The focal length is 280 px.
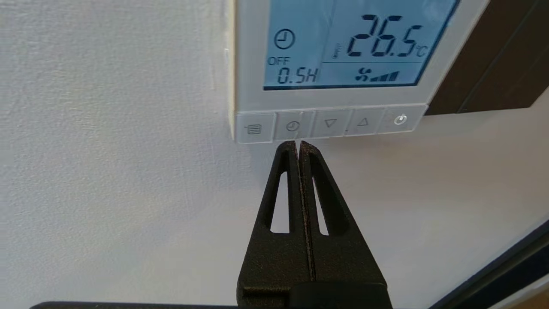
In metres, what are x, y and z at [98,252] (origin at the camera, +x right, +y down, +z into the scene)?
(-0.104, 0.055, 0.162)

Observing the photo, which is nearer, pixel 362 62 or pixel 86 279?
pixel 362 62

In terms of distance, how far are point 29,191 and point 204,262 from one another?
0.378ft

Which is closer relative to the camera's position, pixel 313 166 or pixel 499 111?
pixel 313 166

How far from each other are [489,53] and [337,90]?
0.07 m

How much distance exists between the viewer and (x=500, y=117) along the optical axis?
6.84 inches

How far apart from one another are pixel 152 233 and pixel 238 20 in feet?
0.44

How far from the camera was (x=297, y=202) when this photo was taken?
95 millimetres

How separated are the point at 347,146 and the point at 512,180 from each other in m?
0.19

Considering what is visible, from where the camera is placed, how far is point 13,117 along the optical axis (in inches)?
3.87

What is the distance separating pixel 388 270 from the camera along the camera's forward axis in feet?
1.03

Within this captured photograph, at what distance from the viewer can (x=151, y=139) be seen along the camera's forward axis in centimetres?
12.0

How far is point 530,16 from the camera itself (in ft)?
0.36

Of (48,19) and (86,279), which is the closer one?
(48,19)

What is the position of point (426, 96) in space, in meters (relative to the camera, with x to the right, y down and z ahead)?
(0.065, -0.026, 0.118)

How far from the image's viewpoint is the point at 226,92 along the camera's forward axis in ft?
0.37

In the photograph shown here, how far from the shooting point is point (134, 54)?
0.10 meters
